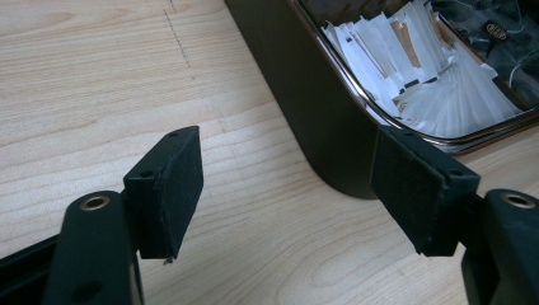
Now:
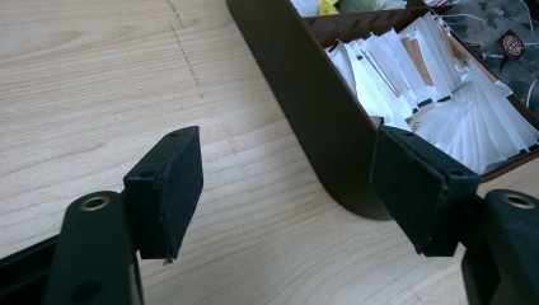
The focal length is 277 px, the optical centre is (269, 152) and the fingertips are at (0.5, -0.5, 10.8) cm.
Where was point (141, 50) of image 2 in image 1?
[134, 32]
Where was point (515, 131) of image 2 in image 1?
[497, 109]
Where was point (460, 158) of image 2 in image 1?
[443, 133]
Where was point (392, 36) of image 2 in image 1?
[381, 20]
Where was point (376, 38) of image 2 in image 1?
[366, 22]
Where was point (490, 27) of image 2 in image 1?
[477, 13]
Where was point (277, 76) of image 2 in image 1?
[268, 59]
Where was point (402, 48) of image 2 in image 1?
[391, 32]
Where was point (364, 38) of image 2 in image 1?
[354, 22]
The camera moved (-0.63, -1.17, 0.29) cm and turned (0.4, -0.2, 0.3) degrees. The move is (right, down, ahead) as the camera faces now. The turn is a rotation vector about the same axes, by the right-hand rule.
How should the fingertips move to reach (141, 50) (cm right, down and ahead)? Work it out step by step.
Same point in image 1: (134, 32)
Lens distortion: small
Without the rotation = (134, 32) rotated by (-0.4, 0.2, -0.3) degrees = (135, 35)
Shift in y = 35 - 50 = -15 px
Pixels from centre = 35 - 152 = -117 px
Depth = (focal length * move down - pixels from centre * move ahead) / shift = (277 * (-1.17) - (-117) * 0.29) / (-15) = (-324.09 - (-33.93)) / (-15) = -290.16 / (-15) = 19.3 cm
Right of the camera = (x - centre x) * depth / focal length = (141 - 269) * 19.3 / 277 = -8.9 cm
Down from the camera = (y - centre y) * depth / focal length = (50 - 152) * 19.3 / 277 = -7.1 cm
Offset = (right, down, depth) - fingertips = (-8.9, -7.1, 19.3) - (0.5, -0.5, 10.8) = (-9.4, -6.6, 8.5) cm
Would closing now pinch that exact spot? no
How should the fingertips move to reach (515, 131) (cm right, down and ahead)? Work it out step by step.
Same point in image 1: (497, 109)
Lens distortion: small
Without the rotation = (497, 109) rotated by (-0.4, 0.2, -0.3) degrees = (498, 110)
Shift in y = 110 - 131 = -21 px
Pixels from centre = 110 - 152 = -42 px
Depth = (focal length * move down - pixels from centre * move ahead) / shift = (277 * (-1.17) - (-42) * 0.29) / (-21) = (-324.09 - (-12.18)) / (-21) = -311.91 / (-21) = 14.9 cm
Right of the camera ~ 13.4 cm
Down from the camera ~ -1.2 cm
Offset = (right, down, depth) - fingertips = (13.4, -1.2, 14.9) - (0.5, -0.5, 10.8) = (12.9, -0.7, 4.1) cm
Would closing now pinch that exact spot? no
